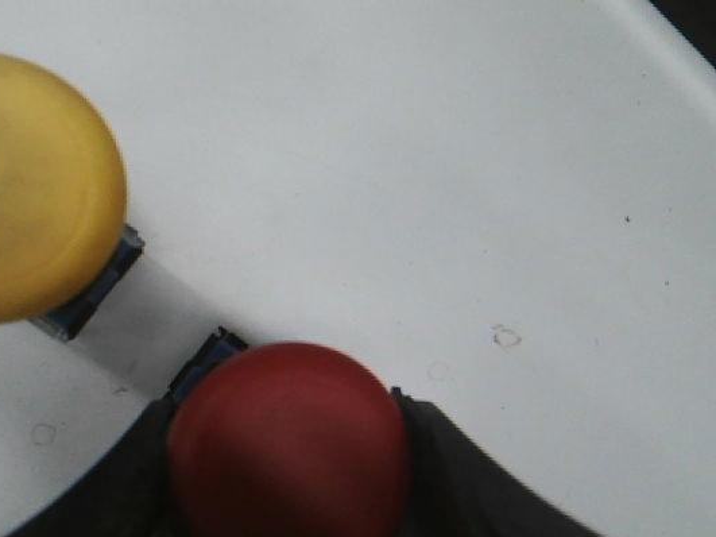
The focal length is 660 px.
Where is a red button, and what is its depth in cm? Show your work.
Pixel: (289, 459)
Edge pixels: (170, 480), (408, 468)
Span in pixels = √((408 − 170)² + (480 − 468)²) = 238 px
Actual span ≈ 3.6 cm
Depth = focal length × actual span / span in pixels = 660 × 3.6 / 238 = 10.0 cm
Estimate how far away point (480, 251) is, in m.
0.192
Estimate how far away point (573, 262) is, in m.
0.200
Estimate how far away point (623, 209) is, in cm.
20.5
